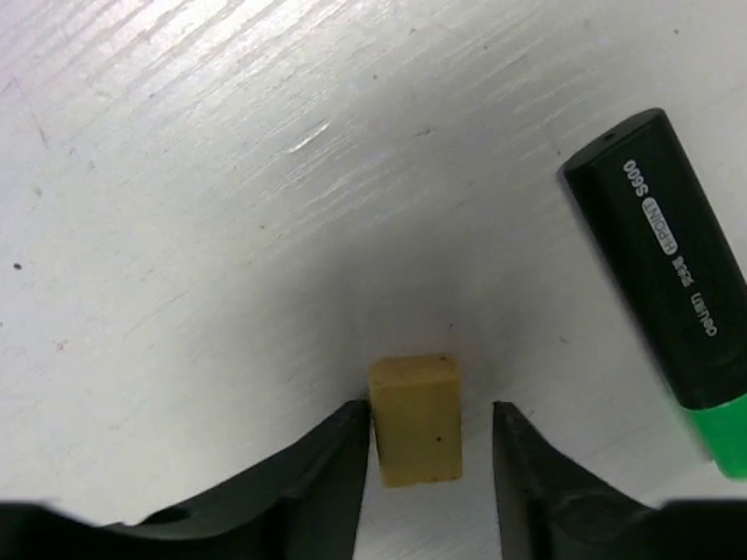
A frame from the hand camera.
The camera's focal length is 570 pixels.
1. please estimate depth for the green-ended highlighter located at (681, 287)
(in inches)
5.1 inches
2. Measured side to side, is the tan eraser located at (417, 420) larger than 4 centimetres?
no
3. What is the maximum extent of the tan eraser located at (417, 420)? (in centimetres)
3.3 centimetres
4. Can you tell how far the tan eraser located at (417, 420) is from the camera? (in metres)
0.136 metres
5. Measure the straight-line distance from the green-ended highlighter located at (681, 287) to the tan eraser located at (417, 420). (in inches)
2.7 inches
